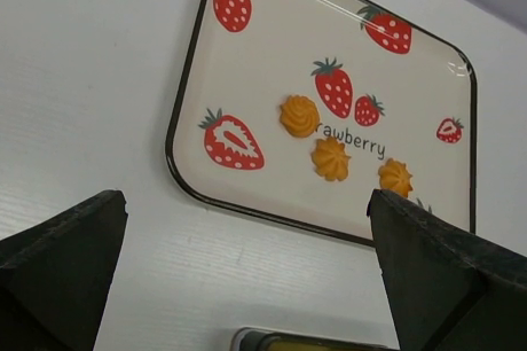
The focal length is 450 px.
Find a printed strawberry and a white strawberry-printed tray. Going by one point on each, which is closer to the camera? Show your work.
Printed strawberry: at (231, 147), depth ≈ 39.1 cm
White strawberry-printed tray: at (319, 101), depth ≈ 44.6 cm
Comparison: 39.1 < 44.6
Closer to the camera: printed strawberry
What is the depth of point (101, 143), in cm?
34.3
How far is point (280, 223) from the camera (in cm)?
39.4
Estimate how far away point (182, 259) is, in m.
0.351
